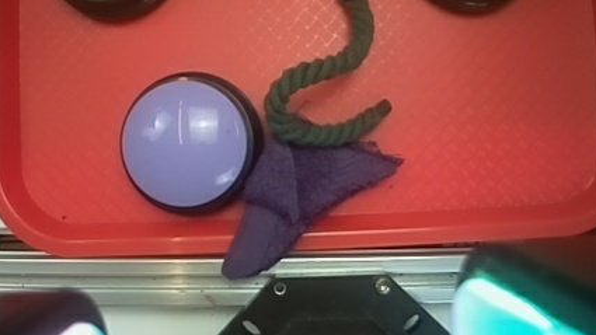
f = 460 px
Toward the red tray at (495, 117), the dark purple cloth at (298, 188) must move in the image in this vertical direction: up.
Seen from the camera, the offset of the lavender button at (185, 139) from the dark purple cloth at (298, 188) is 0.061 meters left, 0.028 meters up and 0.011 meters back.
The dark purple cloth at (298, 188), when compared with the red tray at (495, 117) in the photo, sits on the left.
